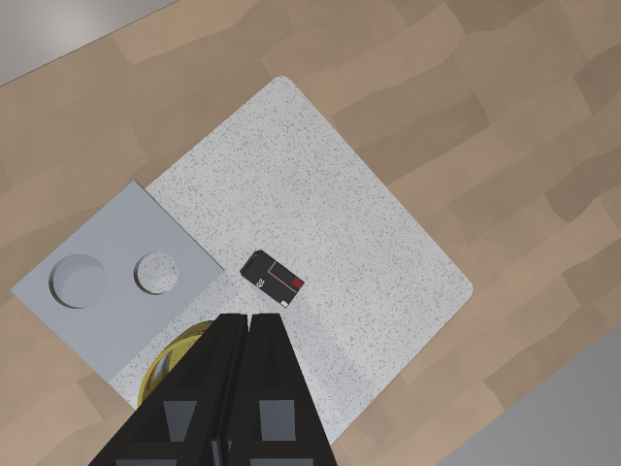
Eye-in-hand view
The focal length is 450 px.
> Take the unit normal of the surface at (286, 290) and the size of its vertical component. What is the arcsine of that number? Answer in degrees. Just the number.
90
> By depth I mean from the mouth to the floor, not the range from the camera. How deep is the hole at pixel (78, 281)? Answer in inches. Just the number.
0.4
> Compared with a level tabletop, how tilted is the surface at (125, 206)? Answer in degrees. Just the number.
0
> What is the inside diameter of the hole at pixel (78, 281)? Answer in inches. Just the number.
2.0
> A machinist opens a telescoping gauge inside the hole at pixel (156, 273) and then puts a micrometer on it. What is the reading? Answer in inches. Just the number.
1.6
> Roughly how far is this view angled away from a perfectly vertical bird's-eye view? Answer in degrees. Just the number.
10
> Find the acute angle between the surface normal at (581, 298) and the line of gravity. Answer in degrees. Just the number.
0
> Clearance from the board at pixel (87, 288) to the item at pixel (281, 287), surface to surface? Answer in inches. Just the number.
0.6
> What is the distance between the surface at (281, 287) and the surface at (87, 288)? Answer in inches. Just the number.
8.1
